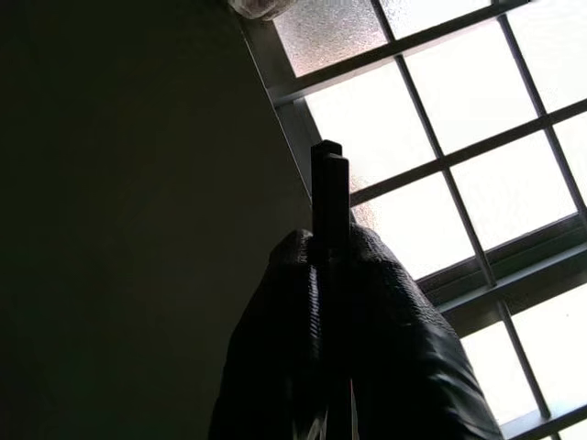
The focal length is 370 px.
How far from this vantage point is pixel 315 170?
8.4cm

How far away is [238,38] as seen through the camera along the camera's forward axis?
425mm

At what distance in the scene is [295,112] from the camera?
0.496 metres

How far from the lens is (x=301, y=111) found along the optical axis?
1.649 feet

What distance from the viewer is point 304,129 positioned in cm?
50.1

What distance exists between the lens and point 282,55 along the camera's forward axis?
1.653ft

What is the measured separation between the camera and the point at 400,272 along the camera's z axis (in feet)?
0.227
